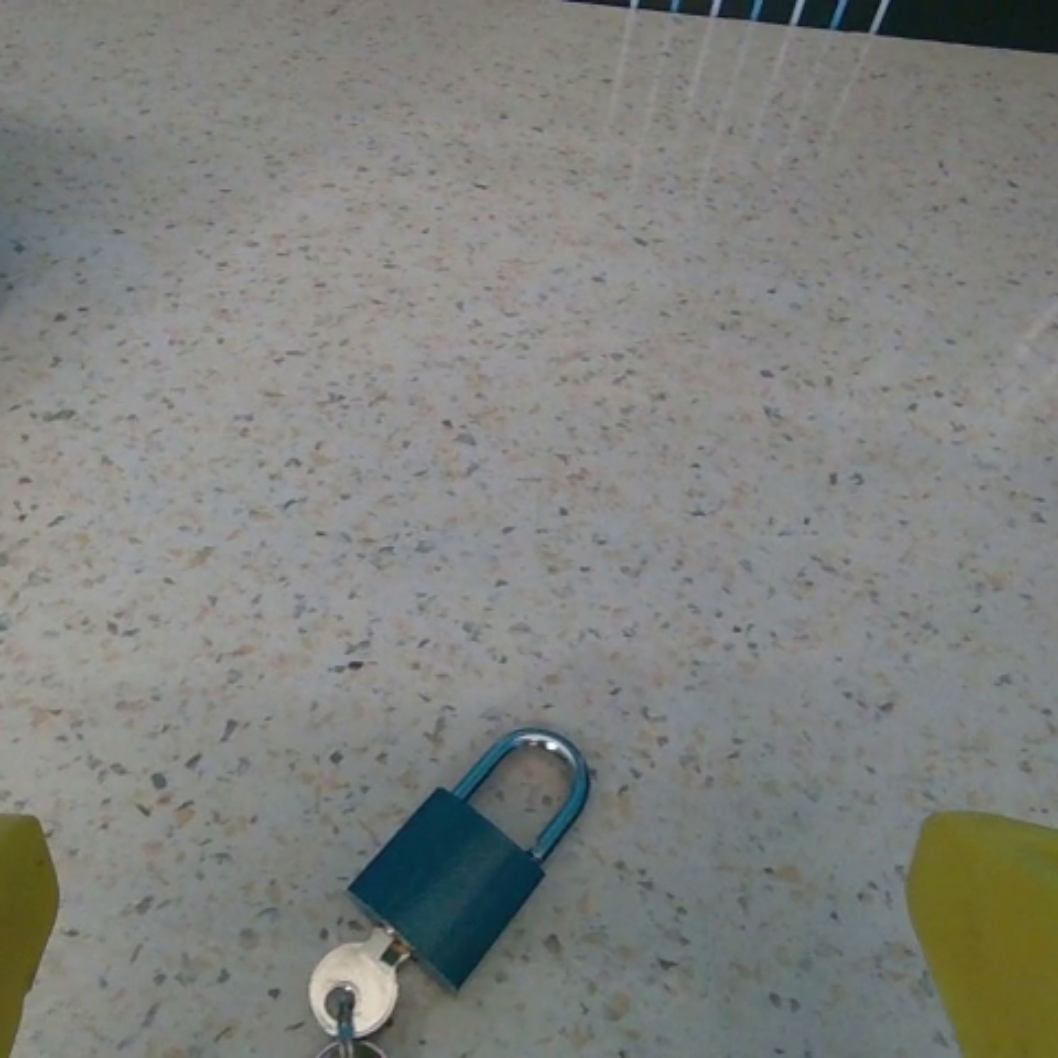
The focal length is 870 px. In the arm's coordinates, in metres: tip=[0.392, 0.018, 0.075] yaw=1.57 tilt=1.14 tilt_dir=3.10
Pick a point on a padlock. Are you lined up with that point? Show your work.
Padlock: at (450, 880)
Going straight down, the gripper lands at: (447, 978)
Error right in the picture ≈ 0.001 m
Error up in the picture ≈ 0.015 m
Picture right, in the arm's axes = (cos(yaw), sin(yaw)) = (cos(1.57), sin(1.57)) = (0.001, 1.000)
Picture up, in the arm's axes = (-sin(yaw), cos(yaw)) = (-1.000, 0.001)
Move = error right * picture right + error up * picture up = 0.001 * (0.001, 1.000) + 0.015 * (-1.000, 0.001) = (-0.015, 0.001) m
Target = tip + move = (0.392, 0.018) + (-0.015, 0.001) = (0.377, 0.019) m
Length of the move = sqrt((-0.015)^2 + 0.001^2) = 0.015 m
Lined up (within 0.02 m)? 0.015 < 0.02, so yes
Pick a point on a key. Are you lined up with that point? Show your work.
Key: at (362, 968)
Going straight down, the gripper lands at: (447, 978)
Error right in the picture ≈ -0.013 m
Error up in the picture ≈ 0.002 m
Picture right, in the arm's axes = (cos(yaw), sin(yaw)) = (cos(1.57), sin(1.57)) = (0.001, 1.000)
Picture up, in the arm's axes = (-sin(yaw), cos(yaw)) = (-1.000, 0.001)
Move = error right * picture right + error up * picture up = -0.013 * (0.001, 1.000) + 0.002 * (-1.000, 0.001) = (-0.002, -0.013) m
Target = tip + move = (0.392, 0.018) + (-0.002, -0.013) = (0.390, 0.005) m
Length of the move = sqrt((-0.002)^2 + (-0.013)^2) = 0.013 m
Lined up (within 0.02 m)? 0.013 < 0.02, so yes
